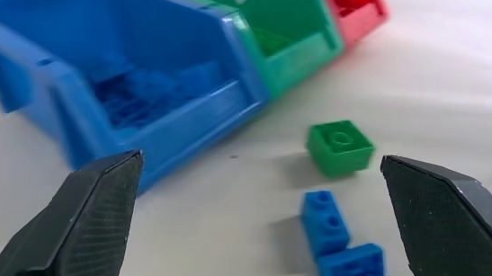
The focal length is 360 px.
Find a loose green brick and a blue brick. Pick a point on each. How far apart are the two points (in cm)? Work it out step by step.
Loose green brick: pixel (341, 146), depth ~ 22.6 cm
Blue brick: pixel (339, 244), depth ~ 17.1 cm
Difference in the image plane ~ 5.0 cm
Depth difference = 22.6 - 17.1 = 5.5 cm
Distance = sqrt(difference in the image plane**2 + depth difference**2) = sqrt(5.0**2 + 5.5**2) = 7.4 cm
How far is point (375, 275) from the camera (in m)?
0.165
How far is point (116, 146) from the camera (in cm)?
17.4
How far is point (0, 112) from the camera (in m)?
0.275
